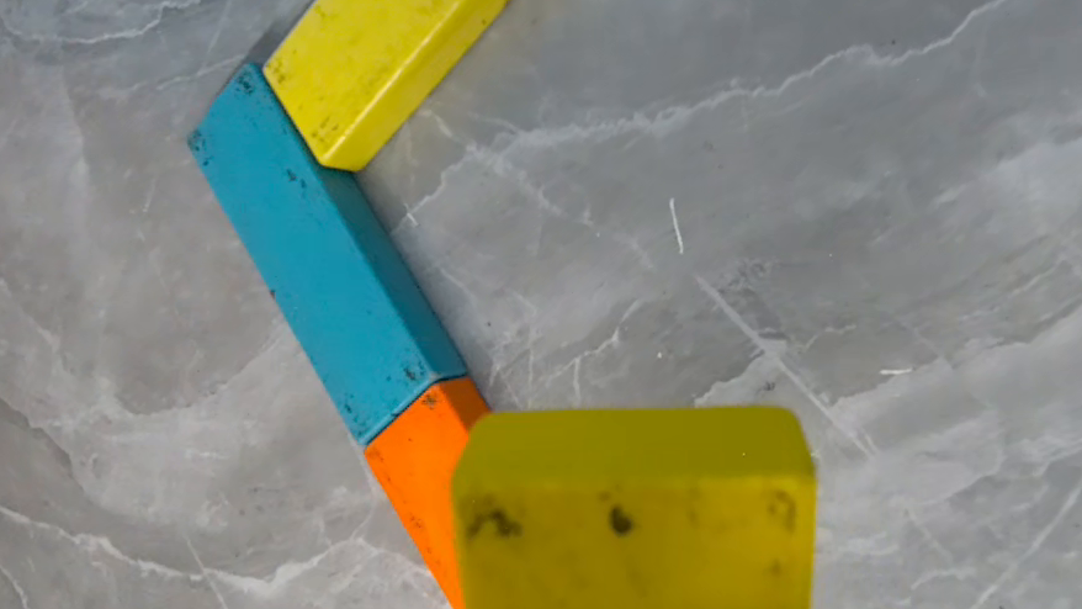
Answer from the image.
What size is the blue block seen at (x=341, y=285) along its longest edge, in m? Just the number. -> 0.090
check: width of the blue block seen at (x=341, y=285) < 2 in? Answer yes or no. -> yes
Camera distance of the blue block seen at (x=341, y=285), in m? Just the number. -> 0.203
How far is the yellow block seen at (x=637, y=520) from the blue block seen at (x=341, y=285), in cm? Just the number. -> 16.0
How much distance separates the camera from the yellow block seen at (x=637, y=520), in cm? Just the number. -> 6.6
